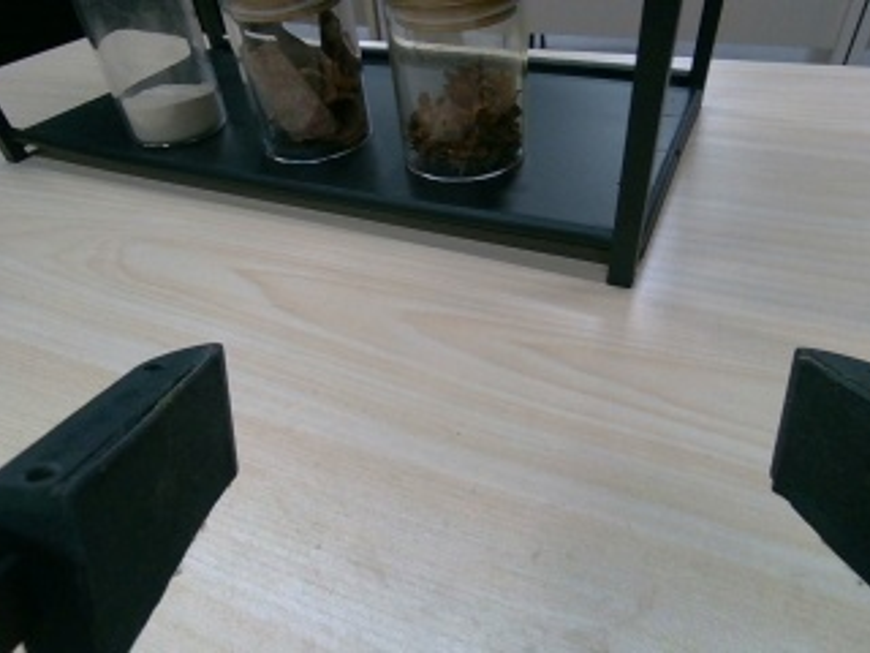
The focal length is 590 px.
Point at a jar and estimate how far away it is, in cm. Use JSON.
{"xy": [455, 36], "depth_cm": 24.8}
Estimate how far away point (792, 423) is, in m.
0.08
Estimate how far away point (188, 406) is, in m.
0.07
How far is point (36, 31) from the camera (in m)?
1.01
